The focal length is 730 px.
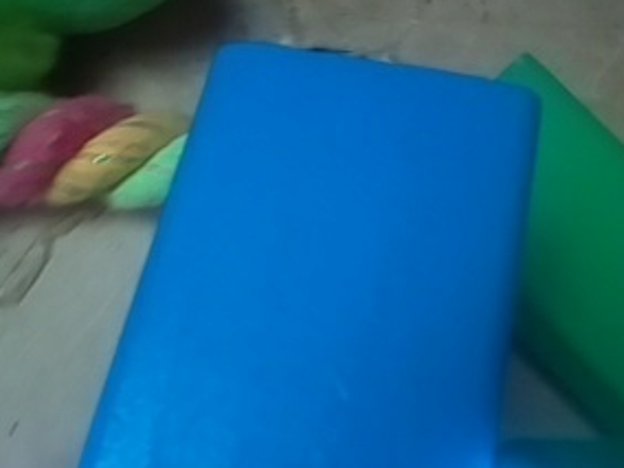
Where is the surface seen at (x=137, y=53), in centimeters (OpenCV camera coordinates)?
(-3.2, -3.3, 13.1)

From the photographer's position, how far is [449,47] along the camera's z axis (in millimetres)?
137

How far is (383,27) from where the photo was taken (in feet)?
0.445

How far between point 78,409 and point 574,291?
87 mm

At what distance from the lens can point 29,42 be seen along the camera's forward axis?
0.108 metres

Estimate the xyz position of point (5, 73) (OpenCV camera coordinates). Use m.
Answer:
(-0.047, -0.025, 0.108)

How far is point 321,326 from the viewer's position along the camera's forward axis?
83 millimetres

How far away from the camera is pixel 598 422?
12.5 cm

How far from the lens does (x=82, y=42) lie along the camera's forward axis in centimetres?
13.0

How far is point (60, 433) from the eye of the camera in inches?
4.83

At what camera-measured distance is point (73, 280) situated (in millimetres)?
126

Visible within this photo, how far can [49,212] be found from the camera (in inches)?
4.99

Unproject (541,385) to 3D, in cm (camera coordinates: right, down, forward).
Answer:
(3.9, 2.5, 12.7)
